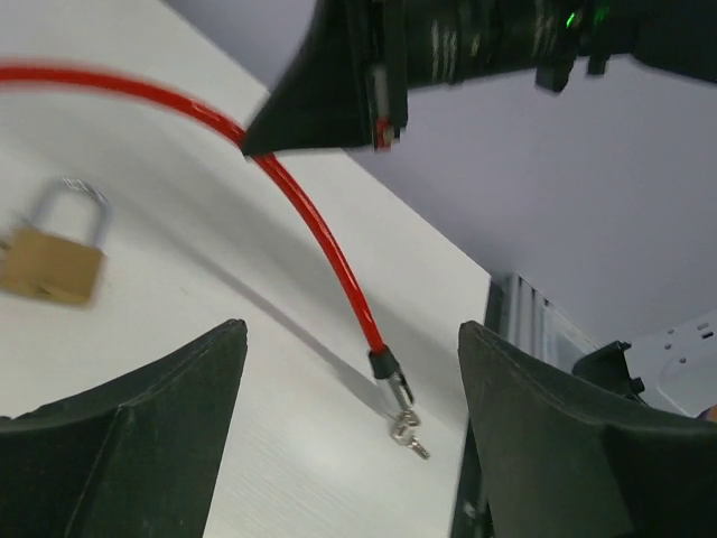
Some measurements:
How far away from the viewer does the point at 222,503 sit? Approx. 27.7 cm.
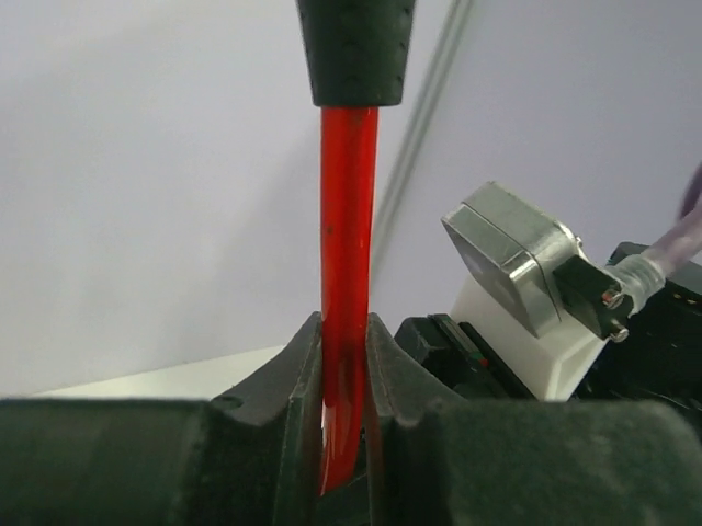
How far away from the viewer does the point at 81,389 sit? Approx. 68.5 cm.
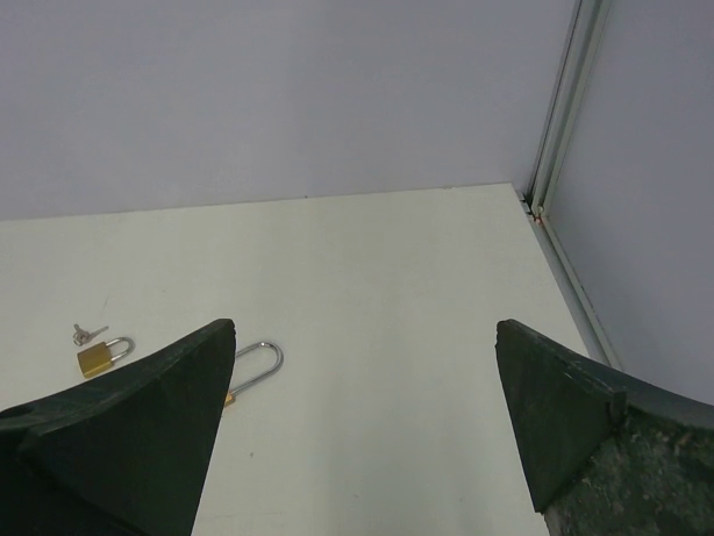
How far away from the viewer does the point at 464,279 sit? Approx. 57.9 cm.
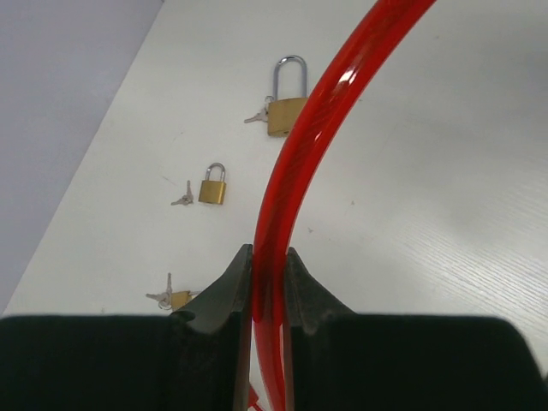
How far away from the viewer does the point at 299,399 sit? Approx. 6.8 cm.
